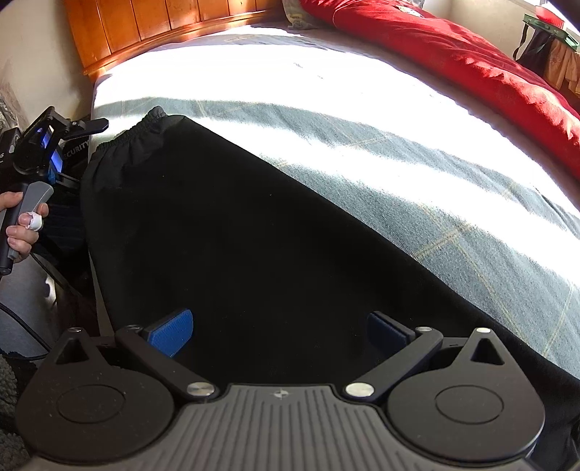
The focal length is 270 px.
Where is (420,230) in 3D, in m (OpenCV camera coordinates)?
(0.133, -0.018, 0.234)

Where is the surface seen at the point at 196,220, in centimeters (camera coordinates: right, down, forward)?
(-7.8, -2.7, 24.2)

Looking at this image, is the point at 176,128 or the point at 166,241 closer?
the point at 166,241

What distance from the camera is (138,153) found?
29.9 centimetres

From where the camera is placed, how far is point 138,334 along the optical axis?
87 mm

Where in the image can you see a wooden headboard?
[156, 28]

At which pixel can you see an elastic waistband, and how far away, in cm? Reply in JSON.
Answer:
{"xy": [137, 131], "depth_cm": 30.5}

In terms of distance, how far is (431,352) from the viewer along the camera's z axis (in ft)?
0.246

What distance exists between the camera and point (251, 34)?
2.292ft

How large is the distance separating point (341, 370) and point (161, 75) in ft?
2.260

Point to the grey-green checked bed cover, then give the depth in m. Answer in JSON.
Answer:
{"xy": [416, 152], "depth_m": 0.306}

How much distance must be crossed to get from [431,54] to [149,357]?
0.777 m

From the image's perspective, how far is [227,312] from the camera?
0.194m

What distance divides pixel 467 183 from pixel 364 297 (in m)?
0.226

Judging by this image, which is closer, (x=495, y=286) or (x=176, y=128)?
(x=495, y=286)

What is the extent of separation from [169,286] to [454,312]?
228 millimetres

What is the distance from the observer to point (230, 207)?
0.245 metres

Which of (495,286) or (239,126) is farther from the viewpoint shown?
(239,126)

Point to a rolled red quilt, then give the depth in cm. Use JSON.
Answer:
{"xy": [452, 61], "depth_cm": 43.0}

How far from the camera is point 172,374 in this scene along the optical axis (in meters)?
0.064

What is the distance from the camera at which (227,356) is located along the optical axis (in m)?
0.177
